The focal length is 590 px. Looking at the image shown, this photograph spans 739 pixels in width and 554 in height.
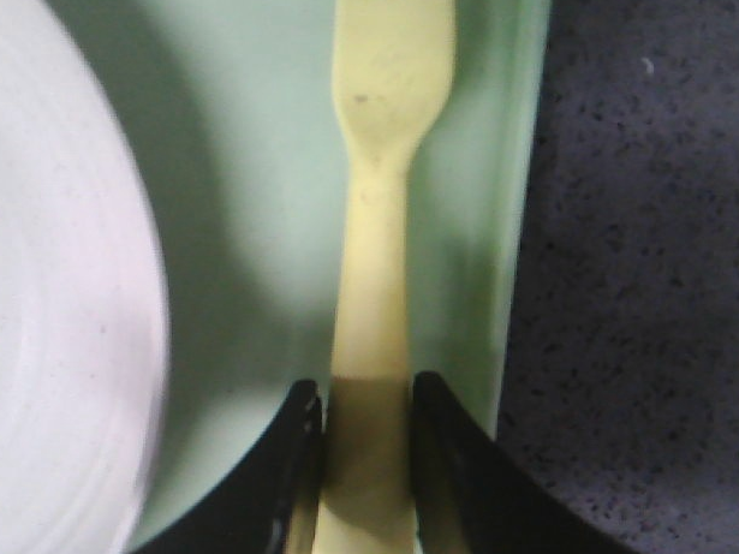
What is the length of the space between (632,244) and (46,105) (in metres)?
0.134

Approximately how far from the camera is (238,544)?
0.065 meters

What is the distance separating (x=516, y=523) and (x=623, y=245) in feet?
0.277

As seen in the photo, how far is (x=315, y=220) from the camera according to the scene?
0.442 feet

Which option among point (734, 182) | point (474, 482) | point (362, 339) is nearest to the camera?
point (474, 482)

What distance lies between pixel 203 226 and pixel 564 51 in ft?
0.294

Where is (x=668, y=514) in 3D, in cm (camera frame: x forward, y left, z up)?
(14.1, -6.9, -5.5)

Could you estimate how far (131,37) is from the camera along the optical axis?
0.132 metres

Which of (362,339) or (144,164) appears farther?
(144,164)

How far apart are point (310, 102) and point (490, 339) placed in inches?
2.60

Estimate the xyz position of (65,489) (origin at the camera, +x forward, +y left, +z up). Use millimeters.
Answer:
(142, 72, -50)

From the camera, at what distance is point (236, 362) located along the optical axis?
0.140m

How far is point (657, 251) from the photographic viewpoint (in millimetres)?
133

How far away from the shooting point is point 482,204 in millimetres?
130

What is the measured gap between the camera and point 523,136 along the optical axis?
0.123m

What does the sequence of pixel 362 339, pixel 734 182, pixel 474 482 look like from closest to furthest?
pixel 474 482
pixel 362 339
pixel 734 182

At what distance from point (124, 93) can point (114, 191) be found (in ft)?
0.075

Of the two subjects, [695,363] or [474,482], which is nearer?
[474,482]

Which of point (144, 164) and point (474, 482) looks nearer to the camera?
point (474, 482)

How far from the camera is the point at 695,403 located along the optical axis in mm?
137

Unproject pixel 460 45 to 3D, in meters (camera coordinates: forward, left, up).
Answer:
(0.126, -0.020, 0.050)

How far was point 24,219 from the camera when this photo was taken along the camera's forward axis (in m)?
0.137

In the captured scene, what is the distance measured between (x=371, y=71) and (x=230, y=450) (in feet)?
0.304
